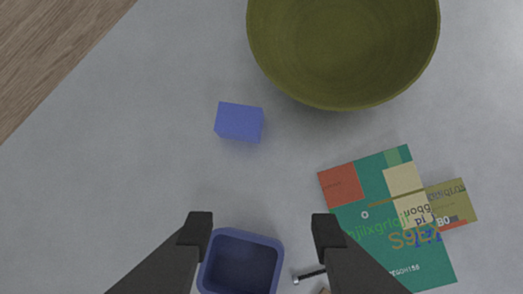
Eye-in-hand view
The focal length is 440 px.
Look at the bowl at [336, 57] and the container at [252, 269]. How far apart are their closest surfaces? 13cm
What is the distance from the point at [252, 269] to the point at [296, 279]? 4cm
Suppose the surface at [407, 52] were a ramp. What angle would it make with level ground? 55°
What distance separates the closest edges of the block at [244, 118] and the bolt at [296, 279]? 14cm
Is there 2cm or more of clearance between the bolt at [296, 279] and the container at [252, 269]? no
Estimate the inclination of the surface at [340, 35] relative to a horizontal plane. 0°
